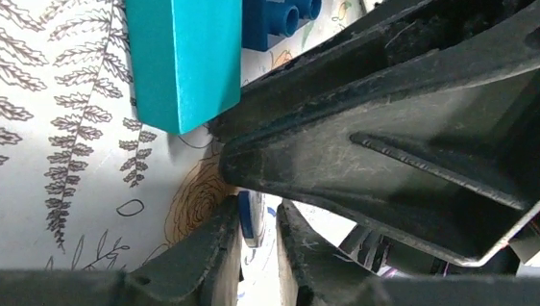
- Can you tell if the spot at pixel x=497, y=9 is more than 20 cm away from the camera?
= No.
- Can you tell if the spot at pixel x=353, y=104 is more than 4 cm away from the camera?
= Yes.
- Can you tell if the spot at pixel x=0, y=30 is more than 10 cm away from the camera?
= No.
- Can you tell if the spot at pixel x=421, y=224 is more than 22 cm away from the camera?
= No.
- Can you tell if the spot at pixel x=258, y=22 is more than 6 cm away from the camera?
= Yes.
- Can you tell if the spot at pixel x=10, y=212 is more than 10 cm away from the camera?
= No.
